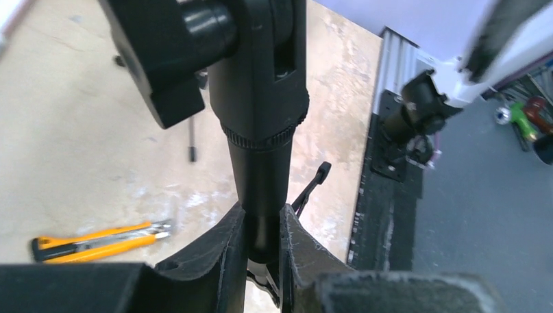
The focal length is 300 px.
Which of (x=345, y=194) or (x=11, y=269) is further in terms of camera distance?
(x=345, y=194)

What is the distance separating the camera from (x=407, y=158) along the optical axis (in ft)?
1.829

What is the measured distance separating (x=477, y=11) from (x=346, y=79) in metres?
0.326

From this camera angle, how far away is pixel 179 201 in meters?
0.399

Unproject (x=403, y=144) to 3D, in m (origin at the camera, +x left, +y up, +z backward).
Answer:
(-0.234, 0.022, -0.536)

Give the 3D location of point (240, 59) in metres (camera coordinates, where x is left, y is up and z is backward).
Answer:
(0.009, 0.024, -0.074)

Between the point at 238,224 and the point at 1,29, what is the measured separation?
1.613 feet

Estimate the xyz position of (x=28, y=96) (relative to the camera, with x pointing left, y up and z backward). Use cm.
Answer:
(32.8, 7.9, -39.1)

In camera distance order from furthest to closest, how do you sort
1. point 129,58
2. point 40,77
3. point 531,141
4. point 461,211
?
point 531,141 → point 461,211 → point 40,77 → point 129,58

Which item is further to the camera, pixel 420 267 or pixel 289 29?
pixel 420 267

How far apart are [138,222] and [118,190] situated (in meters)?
0.050

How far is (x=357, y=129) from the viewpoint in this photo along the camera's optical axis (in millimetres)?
559

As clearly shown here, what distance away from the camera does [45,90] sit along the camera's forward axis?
0.401 metres

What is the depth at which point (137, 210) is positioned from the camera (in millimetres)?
378

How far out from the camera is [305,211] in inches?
17.85

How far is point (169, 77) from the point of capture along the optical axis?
6.5cm

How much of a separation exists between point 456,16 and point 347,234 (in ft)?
1.807

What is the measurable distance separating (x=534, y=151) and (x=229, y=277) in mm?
899

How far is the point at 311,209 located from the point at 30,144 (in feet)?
1.267

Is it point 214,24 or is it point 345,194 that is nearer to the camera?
point 214,24

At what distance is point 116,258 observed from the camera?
34.7cm

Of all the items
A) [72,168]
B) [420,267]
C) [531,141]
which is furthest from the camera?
[531,141]

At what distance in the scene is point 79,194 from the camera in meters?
0.363
